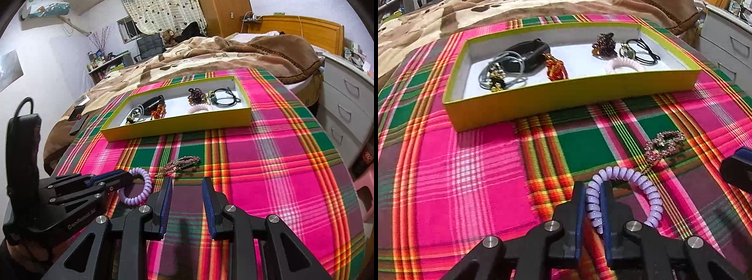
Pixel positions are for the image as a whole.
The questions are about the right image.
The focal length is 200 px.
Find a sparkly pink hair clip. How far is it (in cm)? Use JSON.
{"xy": [663, 145], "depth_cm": 16.2}
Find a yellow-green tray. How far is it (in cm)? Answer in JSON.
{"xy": [564, 96], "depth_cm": 17.1}
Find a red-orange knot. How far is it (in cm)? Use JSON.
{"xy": [555, 68], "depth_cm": 20.4}
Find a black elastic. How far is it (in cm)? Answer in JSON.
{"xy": [642, 54], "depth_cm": 28.3}
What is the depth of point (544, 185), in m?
0.133
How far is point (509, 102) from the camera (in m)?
0.153
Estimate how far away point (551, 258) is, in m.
0.066
